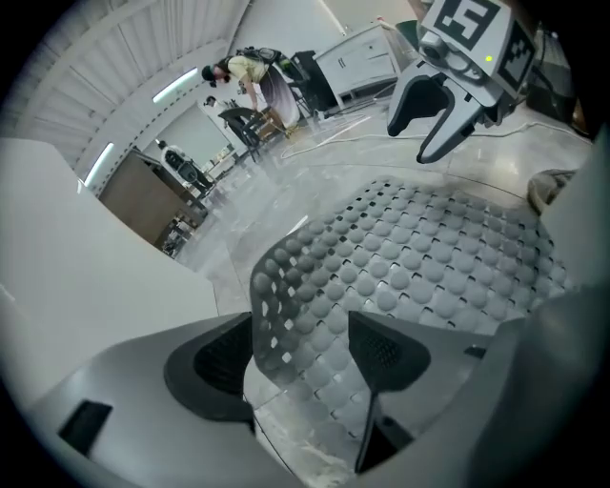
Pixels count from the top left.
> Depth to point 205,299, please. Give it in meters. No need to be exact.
That's 0.28 meters.
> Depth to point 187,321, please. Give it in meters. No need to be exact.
That's 0.19 meters.
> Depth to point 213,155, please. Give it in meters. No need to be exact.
That's 3.83 meters.
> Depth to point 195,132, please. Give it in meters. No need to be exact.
That's 3.19 meters.
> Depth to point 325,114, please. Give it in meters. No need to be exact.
That's 0.88 meters.
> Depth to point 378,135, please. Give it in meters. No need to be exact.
That's 0.37 meters.
